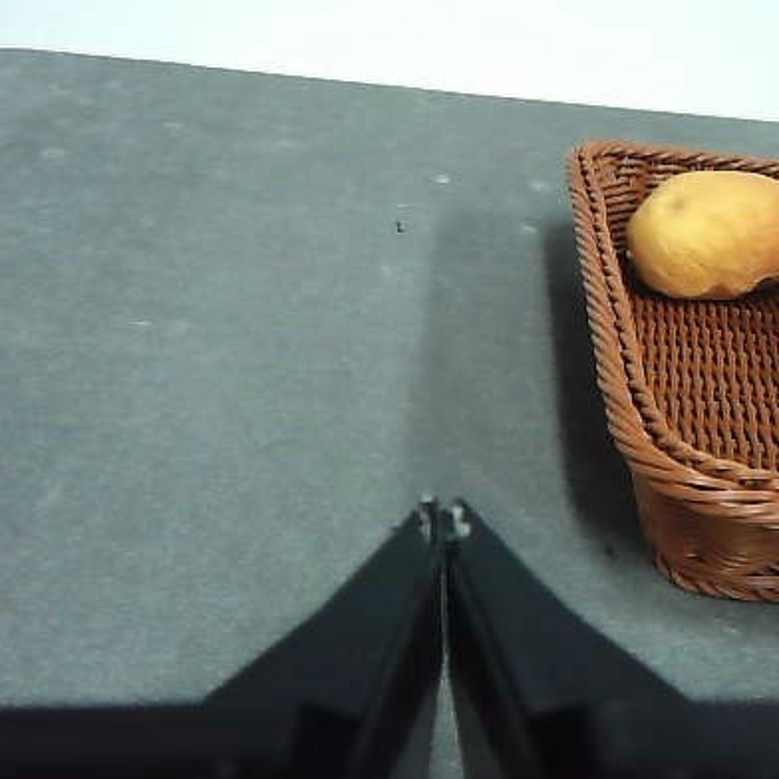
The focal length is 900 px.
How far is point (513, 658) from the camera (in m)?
0.085
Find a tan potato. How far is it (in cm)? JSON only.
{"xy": [714, 235], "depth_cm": 40.6}
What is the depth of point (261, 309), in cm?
39.8
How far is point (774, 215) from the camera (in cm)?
41.3
